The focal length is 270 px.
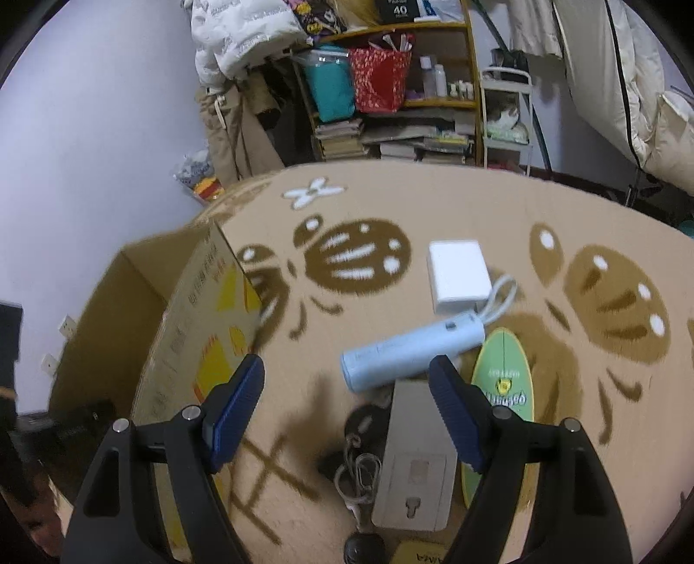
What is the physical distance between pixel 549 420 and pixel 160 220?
1.39 metres

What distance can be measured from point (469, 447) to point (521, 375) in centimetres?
13.3

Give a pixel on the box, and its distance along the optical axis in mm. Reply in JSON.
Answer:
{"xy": [182, 326], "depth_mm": 143}

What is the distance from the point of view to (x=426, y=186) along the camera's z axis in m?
0.35

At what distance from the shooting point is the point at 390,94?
2.390ft

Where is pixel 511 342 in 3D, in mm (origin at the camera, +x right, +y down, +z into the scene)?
(129, 42, 177)

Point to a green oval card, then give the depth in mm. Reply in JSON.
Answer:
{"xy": [505, 391], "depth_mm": 156}

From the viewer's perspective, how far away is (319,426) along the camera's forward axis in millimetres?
178

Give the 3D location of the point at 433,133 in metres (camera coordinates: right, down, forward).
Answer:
(0.341, -0.603, 0.882)

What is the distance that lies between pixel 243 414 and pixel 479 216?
314mm

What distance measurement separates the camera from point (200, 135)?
3.395ft

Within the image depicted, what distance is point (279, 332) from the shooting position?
24.2 cm

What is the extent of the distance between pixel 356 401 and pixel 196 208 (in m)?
1.33

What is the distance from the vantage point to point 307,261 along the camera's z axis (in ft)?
0.96

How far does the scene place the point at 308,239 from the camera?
31.6cm

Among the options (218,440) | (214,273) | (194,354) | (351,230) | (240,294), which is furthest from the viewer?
(351,230)

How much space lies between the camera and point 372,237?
0.964 ft

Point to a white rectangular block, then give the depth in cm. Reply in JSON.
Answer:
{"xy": [458, 276], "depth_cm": 20.9}

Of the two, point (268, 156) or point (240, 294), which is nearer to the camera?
point (240, 294)
